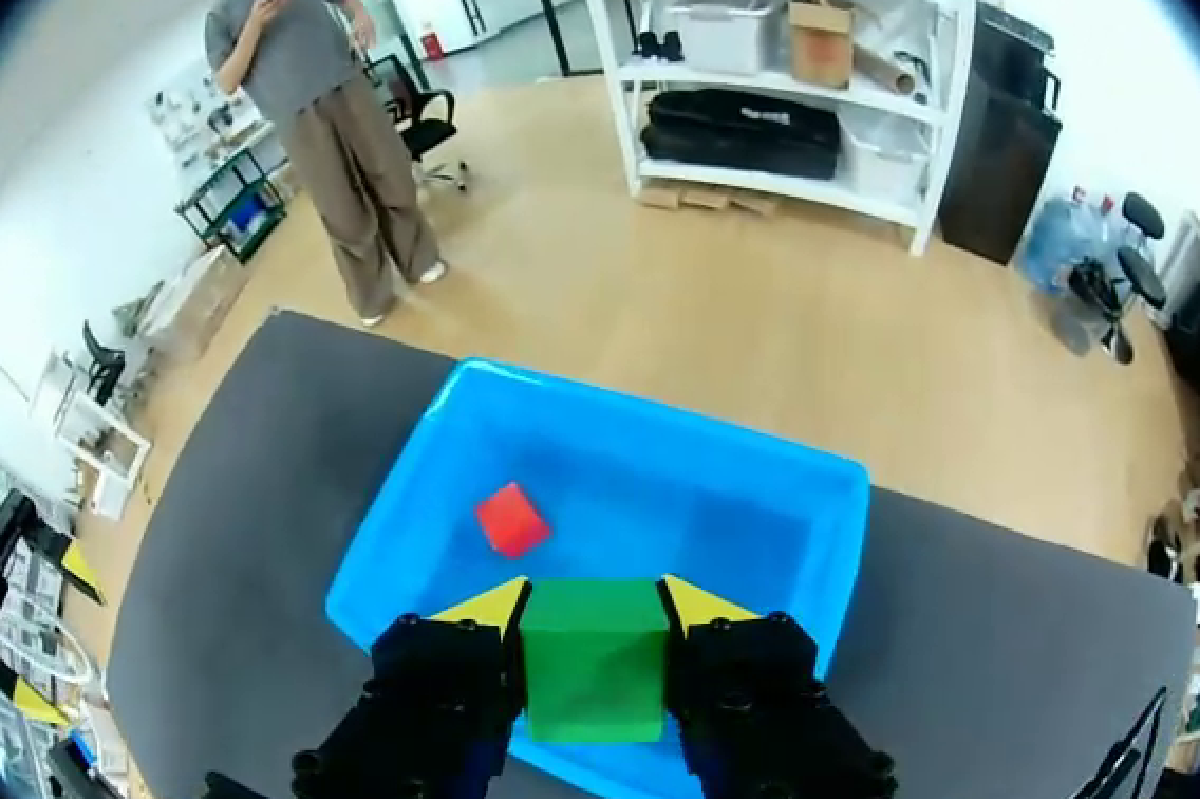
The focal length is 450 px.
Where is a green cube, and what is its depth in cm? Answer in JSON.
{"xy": [594, 637], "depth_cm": 8.8}
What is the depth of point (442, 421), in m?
0.238
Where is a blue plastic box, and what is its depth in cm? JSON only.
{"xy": [649, 491], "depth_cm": 25.9}
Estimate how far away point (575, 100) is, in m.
2.287
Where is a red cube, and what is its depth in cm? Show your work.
Position in the image: (514, 527)
Edges: (491, 496), (528, 548)
Span in pixels = sqrt((528 - 491)**2 + (548 - 496)**2) = 64 px
Real span ~ 3.6 cm
Distance from the camera = focal length * real span / span in pixels = 450 * 3.6 / 64 = 25.3 cm
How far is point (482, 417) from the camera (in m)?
0.266
